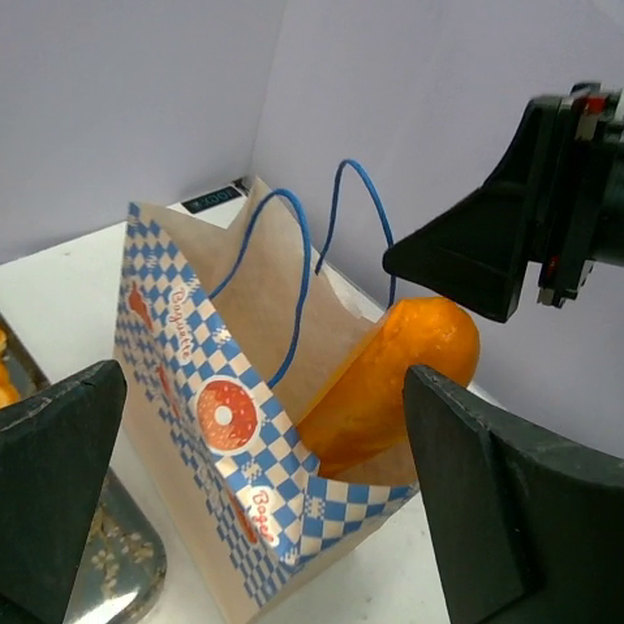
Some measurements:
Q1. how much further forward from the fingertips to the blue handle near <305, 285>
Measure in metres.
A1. Approximately 0.20 metres.

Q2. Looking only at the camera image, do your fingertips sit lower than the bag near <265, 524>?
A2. No.

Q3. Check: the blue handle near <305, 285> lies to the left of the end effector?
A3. No.

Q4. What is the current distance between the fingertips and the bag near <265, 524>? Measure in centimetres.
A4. Approximately 19 centimetres.

